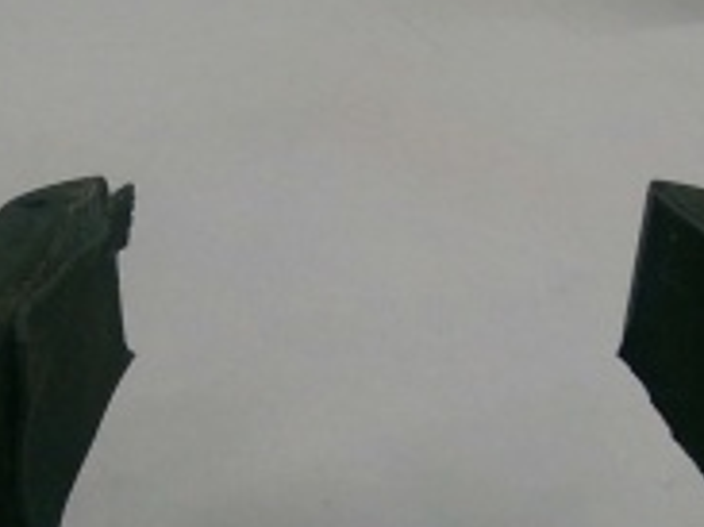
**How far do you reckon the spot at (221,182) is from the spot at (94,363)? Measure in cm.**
around 12.2cm

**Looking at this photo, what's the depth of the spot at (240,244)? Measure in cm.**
around 19.7cm

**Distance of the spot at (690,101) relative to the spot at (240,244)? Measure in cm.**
around 16.7cm

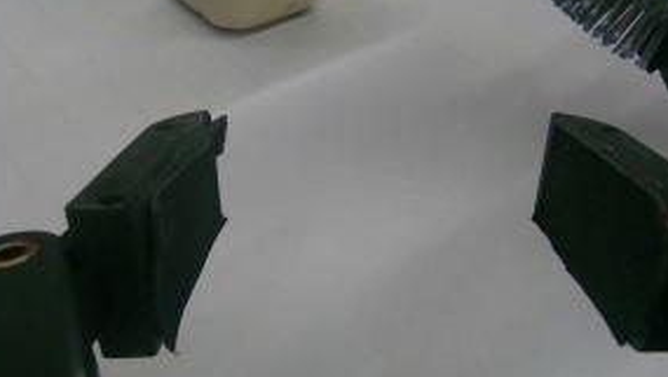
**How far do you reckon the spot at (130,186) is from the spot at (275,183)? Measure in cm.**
around 15.0cm

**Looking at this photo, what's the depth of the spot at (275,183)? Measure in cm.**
around 22.8cm

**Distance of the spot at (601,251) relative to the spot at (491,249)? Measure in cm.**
around 12.9cm

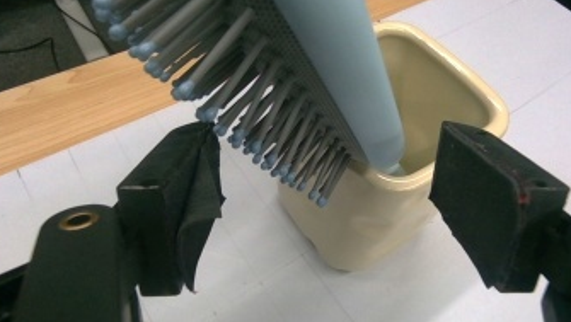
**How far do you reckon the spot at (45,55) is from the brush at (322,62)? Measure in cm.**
around 141.7cm

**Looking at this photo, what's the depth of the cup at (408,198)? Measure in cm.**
around 13.7cm

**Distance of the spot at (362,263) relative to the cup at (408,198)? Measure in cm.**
around 7.3cm

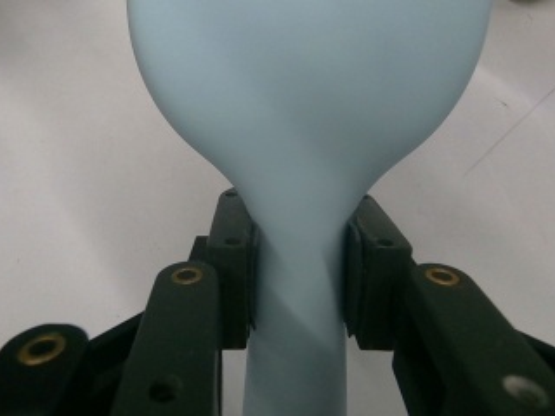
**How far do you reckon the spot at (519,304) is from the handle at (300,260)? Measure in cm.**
around 12.1cm

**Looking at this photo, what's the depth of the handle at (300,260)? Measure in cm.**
around 8.2cm

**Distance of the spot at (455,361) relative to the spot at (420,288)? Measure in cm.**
around 1.8cm

